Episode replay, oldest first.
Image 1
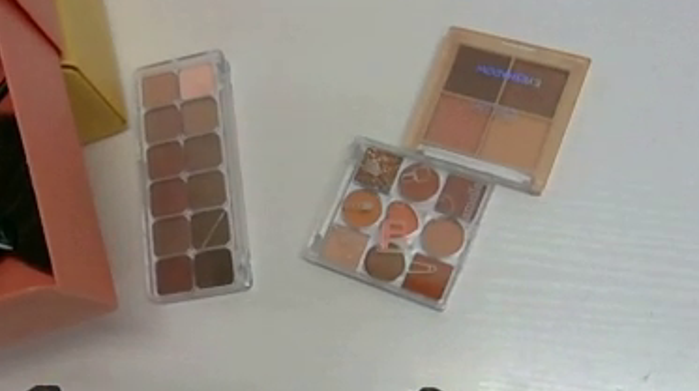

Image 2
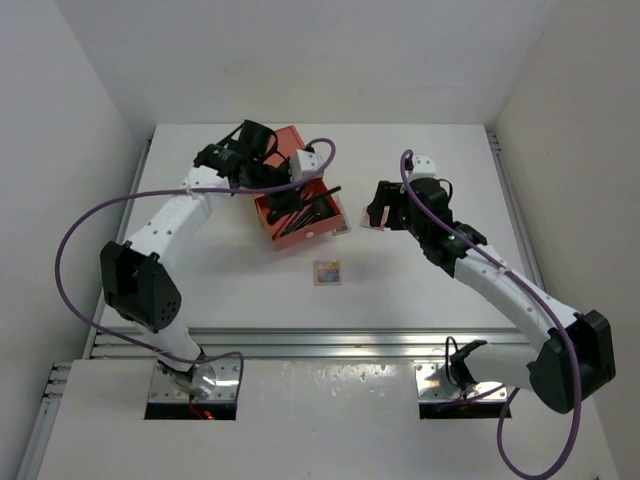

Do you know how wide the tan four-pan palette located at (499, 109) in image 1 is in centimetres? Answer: ~7.1 cm
